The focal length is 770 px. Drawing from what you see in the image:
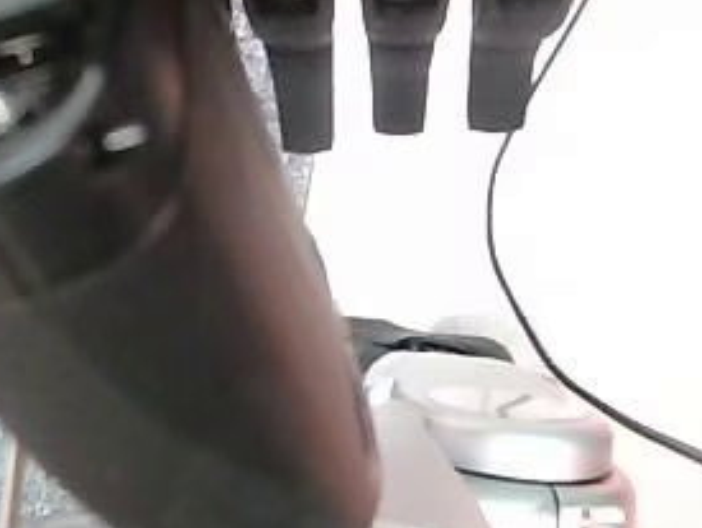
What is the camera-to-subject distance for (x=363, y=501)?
0.338 feet

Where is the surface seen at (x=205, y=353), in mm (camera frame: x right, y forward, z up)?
(-13, 69, -8)

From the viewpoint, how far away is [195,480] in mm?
79

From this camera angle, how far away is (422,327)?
2.204ft

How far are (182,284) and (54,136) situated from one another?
0.02 meters

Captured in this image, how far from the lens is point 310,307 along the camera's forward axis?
0.08 metres

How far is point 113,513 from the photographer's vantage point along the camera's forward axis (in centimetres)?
8.1

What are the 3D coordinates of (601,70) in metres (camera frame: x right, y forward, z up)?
(0.219, 0.669, 0.173)

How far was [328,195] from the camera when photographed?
670mm

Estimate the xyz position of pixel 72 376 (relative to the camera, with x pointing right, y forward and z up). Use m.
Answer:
(-0.024, 0.064, -0.009)

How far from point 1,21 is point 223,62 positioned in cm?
1.8

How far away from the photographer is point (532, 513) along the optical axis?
293 millimetres

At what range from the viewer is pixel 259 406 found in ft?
0.25

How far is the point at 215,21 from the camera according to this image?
2.50 inches

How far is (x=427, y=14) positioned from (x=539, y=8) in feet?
0.06

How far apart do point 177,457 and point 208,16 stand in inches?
1.65
